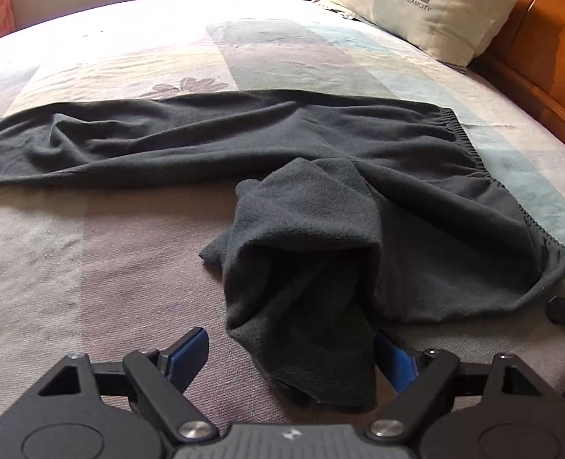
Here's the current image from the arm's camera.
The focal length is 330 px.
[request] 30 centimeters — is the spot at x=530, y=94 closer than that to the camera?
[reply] no
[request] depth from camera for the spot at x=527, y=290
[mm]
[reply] 221 millimeters
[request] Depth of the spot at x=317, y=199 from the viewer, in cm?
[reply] 15.6 centimeters
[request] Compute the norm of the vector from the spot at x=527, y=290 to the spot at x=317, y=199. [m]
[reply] 0.216 meters
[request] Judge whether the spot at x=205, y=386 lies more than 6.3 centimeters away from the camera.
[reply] yes
